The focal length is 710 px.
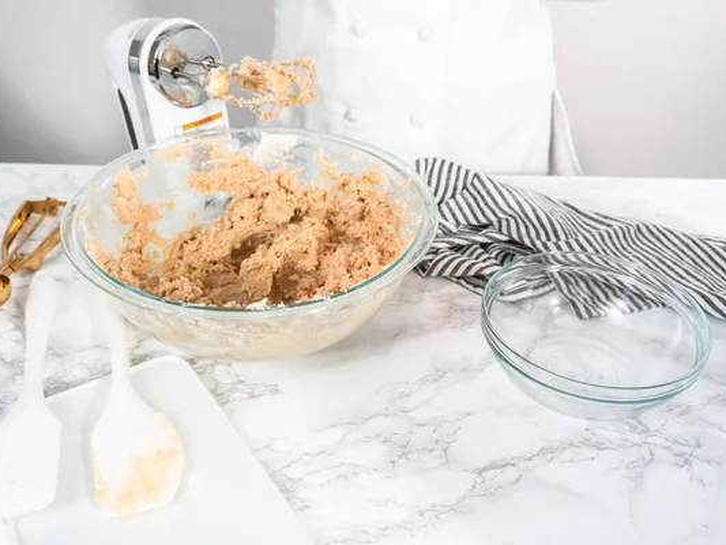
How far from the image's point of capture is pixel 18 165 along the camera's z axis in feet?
3.09

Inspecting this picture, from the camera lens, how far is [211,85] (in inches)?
26.8

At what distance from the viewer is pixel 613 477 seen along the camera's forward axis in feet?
1.75

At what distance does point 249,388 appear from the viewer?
0.61 metres

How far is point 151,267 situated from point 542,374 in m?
0.38

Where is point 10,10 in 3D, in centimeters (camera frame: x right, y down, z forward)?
(-64, -48, 130)

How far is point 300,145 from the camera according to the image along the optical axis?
2.44 feet

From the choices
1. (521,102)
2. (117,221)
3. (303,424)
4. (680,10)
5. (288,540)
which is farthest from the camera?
(680,10)

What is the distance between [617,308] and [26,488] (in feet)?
1.73

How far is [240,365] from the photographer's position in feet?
2.08

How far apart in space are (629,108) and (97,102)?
3.41ft

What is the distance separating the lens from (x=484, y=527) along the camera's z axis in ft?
1.63

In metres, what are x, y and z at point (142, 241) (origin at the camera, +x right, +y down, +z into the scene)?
(-0.22, -0.03, 0.70)

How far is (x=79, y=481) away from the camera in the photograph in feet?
1.70

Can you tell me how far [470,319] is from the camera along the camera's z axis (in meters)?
0.69

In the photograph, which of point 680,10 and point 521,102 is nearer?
point 521,102

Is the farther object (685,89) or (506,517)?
(685,89)

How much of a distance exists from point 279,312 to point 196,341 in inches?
3.3

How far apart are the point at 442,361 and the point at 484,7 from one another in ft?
1.73

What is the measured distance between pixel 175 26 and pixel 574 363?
49cm

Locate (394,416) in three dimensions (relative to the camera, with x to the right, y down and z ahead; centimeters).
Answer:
(3, 12, 58)

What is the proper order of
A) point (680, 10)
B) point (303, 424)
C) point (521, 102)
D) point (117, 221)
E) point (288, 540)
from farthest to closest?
point (680, 10)
point (521, 102)
point (117, 221)
point (303, 424)
point (288, 540)

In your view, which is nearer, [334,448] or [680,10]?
[334,448]
